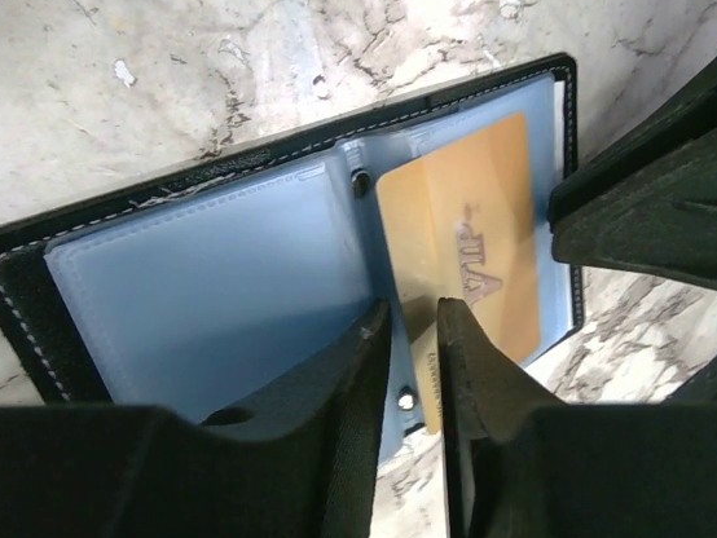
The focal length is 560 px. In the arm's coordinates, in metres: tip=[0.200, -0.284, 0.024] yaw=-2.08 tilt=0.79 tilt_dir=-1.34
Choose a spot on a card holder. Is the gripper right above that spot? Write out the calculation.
Card holder: at (167, 290)
Spot straight below the gripper: (407, 305)
Error right in the image ≈ -0.056 m
Error up in the image ≈ 0.019 m
Image right, in the arm's axes = (cos(yaw), sin(yaw)) = (cos(-2.08), sin(-2.08)) = (-0.487, -0.873)
Image up, in the arm's axes = (-sin(yaw), cos(yaw)) = (0.873, -0.487)
Move = error right × image right + error up × image up = -0.056 × (-0.487, -0.873) + 0.019 × (0.873, -0.487) = (0.044, 0.040) m
Goal = tip + move = (0.200, -0.284) + (0.044, 0.040) = (0.244, -0.244) m
Distance to move = √(0.044² + 0.040²) = 0.059 m
Lined up (within 0.02 m)? 0.059 ≥ 0.02, so no
